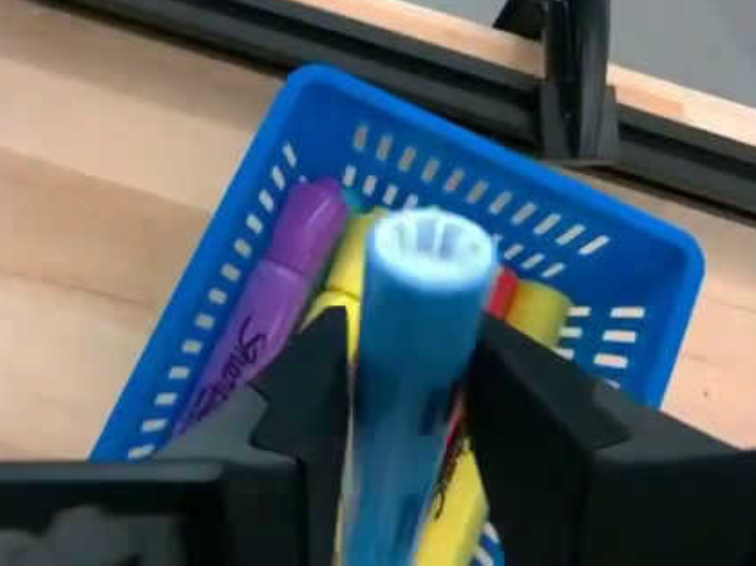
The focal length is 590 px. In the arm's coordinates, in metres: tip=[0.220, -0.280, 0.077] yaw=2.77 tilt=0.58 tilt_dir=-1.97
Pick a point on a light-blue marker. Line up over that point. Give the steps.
Light-blue marker: at (404, 387)
Going straight down, the gripper lands at: (413, 335)
Offset right in the picture ≈ -0.004 m
Offset up in the picture ≈ -0.009 m
Picture right, in the arm's axes = (cos(yaw), sin(yaw)) = (cos(2.77), sin(2.77)) = (-0.932, 0.363)
Picture up, in the arm's axes = (-sin(yaw), cos(yaw)) = (-0.363, -0.932)
Move = offset right × picture right + offset up × picture up = -0.004 × (-0.932, 0.363) + (-0.009) × (-0.363, -0.932) = (0.007, 0.007) m
New position = tip + move = (0.220, -0.280) + (0.007, 0.007) = (0.227, -0.273) m
Length of the move = √(0.007² + 0.007²) = 0.010 m
Already lined up (within 0.02 m)? 0.010 < 0.02, so yes
